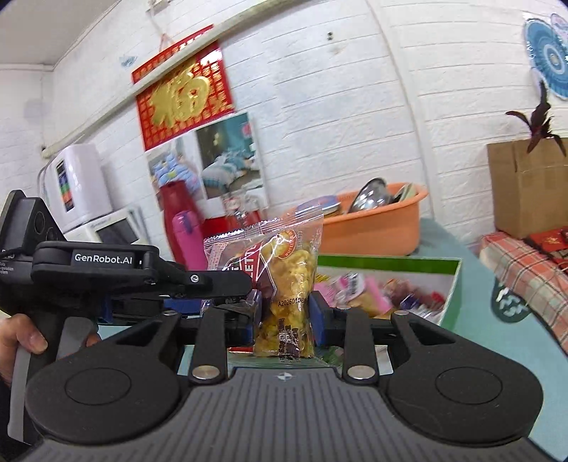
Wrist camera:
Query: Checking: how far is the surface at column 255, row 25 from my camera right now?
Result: 24.0 inches
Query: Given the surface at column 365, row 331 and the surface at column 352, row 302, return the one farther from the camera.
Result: The surface at column 352, row 302
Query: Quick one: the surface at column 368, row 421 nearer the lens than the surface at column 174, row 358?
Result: Yes
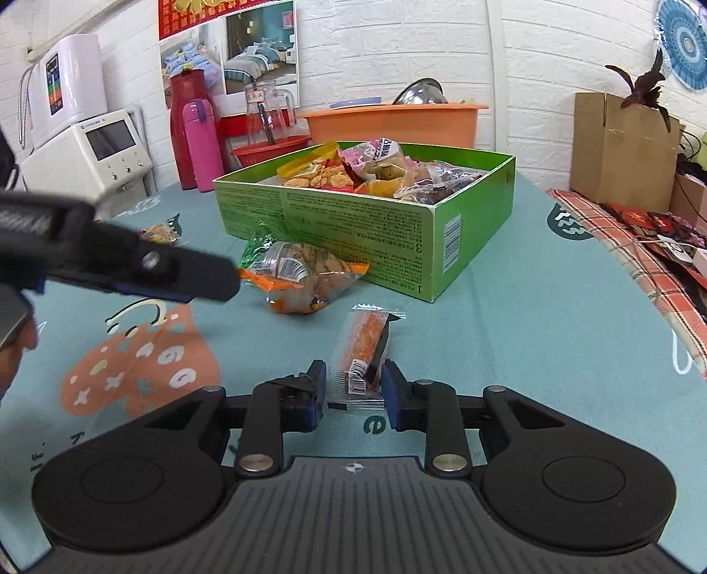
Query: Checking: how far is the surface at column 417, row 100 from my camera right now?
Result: 17.6 inches
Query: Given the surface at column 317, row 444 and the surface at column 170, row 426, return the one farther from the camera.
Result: The surface at column 317, row 444
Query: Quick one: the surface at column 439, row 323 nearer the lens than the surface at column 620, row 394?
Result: No
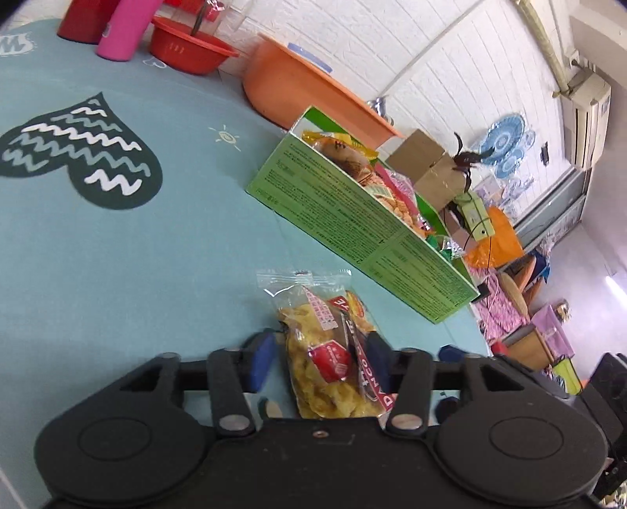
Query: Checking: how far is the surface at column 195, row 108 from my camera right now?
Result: 11.5 inches
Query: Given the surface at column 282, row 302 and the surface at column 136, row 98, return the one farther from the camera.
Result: The surface at column 136, row 98
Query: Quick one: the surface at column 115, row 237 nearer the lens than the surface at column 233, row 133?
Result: Yes
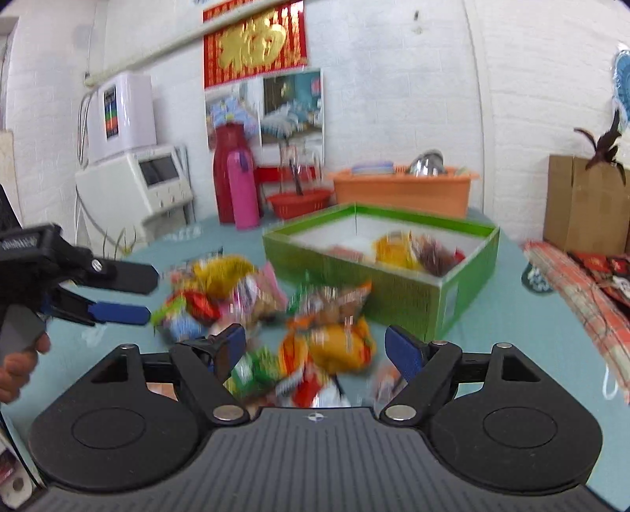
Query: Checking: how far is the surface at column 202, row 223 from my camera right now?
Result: 34.2 inches
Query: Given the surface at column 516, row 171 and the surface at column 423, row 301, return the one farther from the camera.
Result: The surface at column 516, row 171
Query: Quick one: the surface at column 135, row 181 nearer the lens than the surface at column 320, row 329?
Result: No
